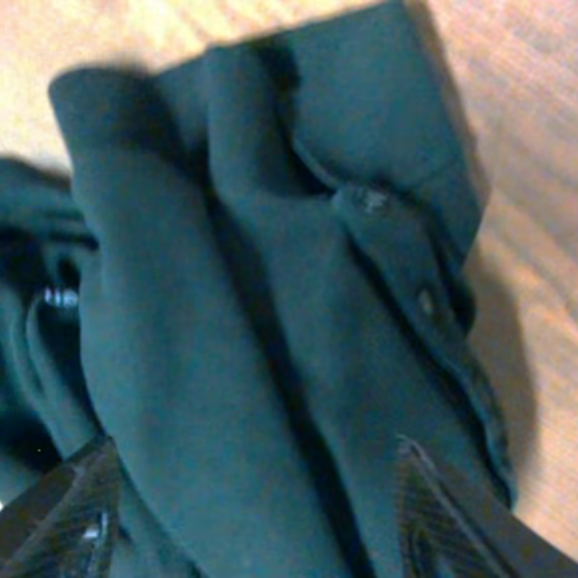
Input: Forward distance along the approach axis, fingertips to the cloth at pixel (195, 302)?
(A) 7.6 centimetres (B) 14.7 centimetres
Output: A
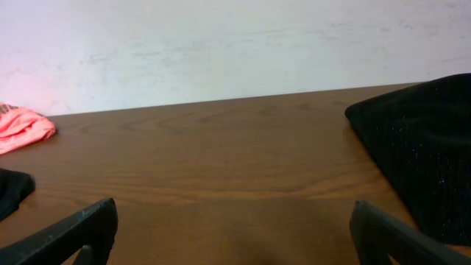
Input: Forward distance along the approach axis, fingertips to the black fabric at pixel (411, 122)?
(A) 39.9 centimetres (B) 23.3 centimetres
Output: B
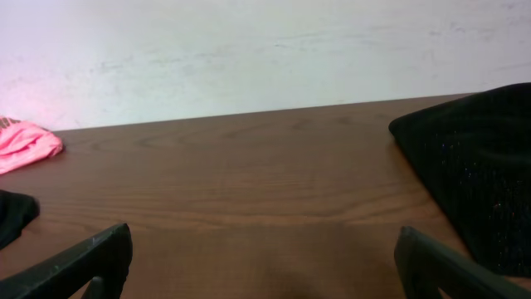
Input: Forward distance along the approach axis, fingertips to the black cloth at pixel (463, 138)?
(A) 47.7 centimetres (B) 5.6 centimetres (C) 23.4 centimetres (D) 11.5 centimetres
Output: C
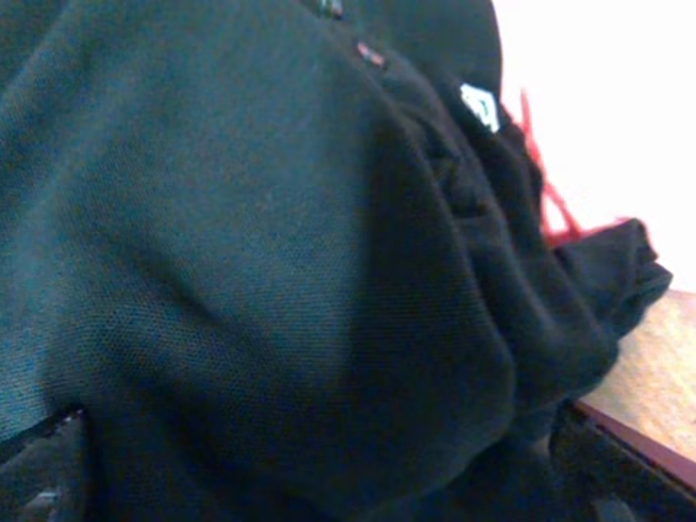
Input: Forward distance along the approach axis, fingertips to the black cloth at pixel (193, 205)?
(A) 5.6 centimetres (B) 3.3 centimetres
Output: B
